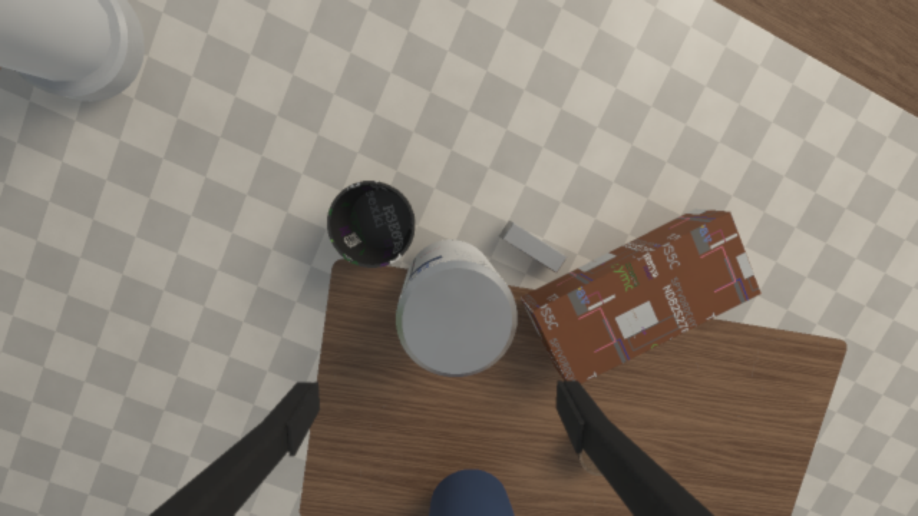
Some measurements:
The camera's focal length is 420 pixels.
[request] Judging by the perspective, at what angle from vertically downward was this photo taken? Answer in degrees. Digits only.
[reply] 10
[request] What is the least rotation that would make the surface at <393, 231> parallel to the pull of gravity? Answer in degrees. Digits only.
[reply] 90
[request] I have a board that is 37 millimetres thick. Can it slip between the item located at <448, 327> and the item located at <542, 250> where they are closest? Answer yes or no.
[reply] No.
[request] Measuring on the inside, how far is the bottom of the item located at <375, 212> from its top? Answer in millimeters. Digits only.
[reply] 52
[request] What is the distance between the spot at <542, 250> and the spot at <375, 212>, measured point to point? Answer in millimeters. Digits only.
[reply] 139
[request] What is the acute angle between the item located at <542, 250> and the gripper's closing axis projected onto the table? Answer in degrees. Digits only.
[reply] 32
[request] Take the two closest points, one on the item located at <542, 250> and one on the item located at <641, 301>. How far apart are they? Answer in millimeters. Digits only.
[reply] 11
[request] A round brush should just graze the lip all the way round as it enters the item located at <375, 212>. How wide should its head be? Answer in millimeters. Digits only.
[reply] 56
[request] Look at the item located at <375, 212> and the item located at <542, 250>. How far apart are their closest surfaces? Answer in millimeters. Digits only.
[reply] 71
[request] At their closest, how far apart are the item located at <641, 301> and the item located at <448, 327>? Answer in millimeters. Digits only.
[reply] 26
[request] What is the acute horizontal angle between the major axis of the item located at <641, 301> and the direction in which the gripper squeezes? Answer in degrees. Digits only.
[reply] 27
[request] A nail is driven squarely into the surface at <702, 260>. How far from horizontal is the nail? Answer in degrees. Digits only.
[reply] 90
